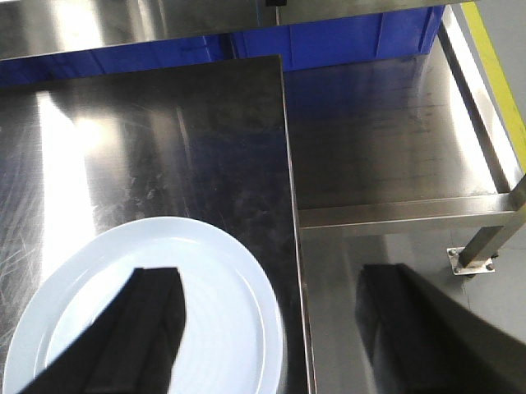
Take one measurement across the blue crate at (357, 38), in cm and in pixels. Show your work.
Real size ≈ 45.7 cm
Edge pixels: (235, 54), (437, 29)
Apparent size = √((437 - 235)² + (54 - 29)²) = 204 px
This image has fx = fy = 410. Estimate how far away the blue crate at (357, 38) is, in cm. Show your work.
Depth = focal length · real size / apparent size = 410 · 45.7 / 204 = 91.8 cm
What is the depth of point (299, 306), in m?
0.289
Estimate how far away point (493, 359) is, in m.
0.071
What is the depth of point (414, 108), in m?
0.912
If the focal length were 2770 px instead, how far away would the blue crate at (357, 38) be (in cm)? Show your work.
Depth = focal length · real size / apparent size = 2770 · 45.7 / 204 = 620.5 cm
